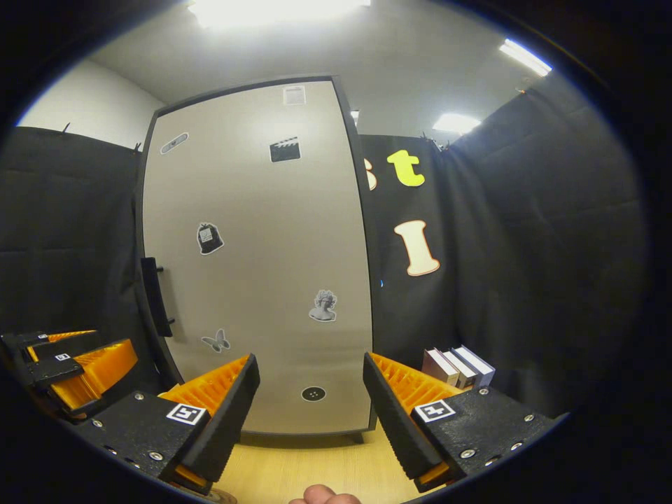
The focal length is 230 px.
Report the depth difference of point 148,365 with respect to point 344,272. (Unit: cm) 20
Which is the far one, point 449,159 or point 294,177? point 449,159
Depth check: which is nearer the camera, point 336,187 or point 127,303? point 336,187
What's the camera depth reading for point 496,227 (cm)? 75
